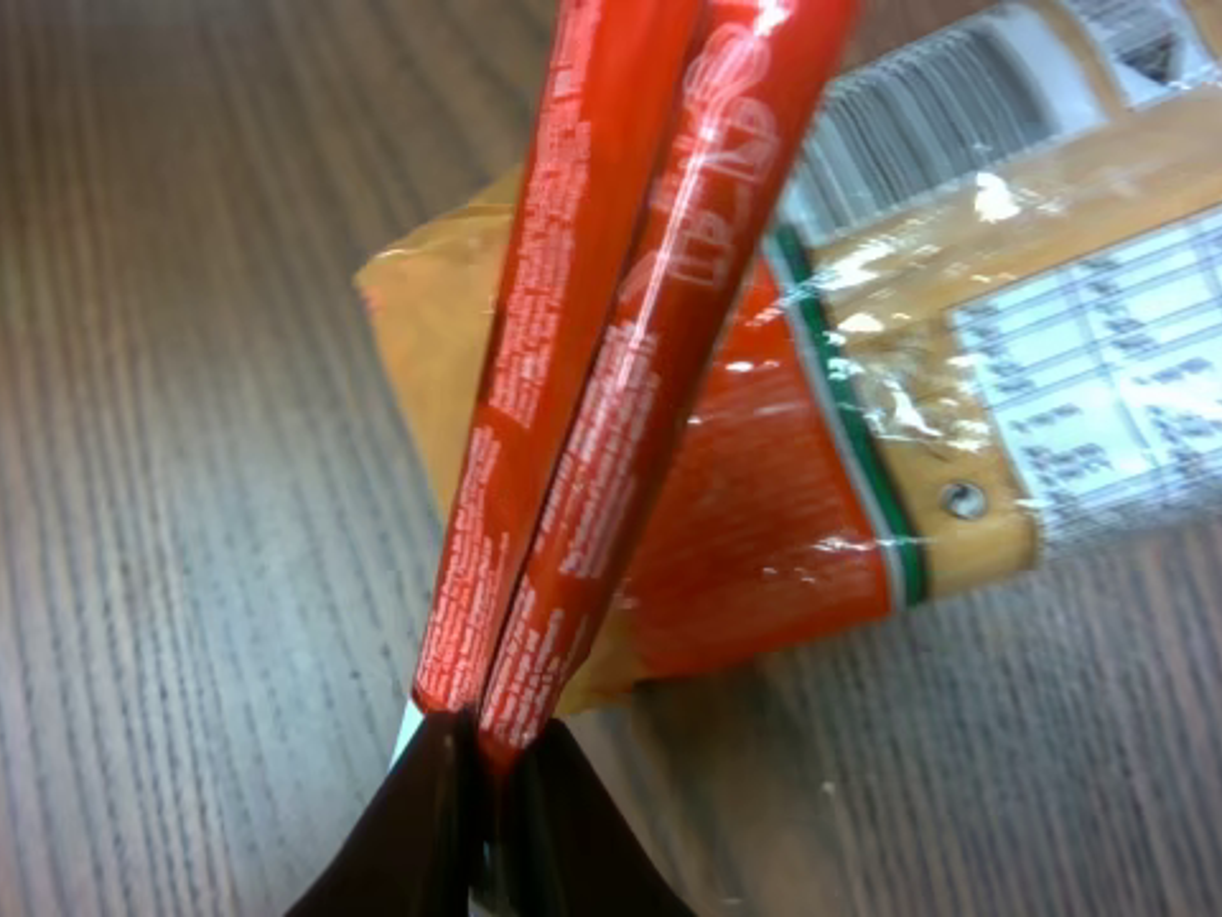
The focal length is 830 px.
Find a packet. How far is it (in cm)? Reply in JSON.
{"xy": [1014, 385], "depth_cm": 11.4}
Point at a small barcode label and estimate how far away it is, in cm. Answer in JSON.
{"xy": [935, 113], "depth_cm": 12.1}
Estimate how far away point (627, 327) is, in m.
0.073
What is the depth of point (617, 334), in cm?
7.3
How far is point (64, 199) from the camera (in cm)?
20.0
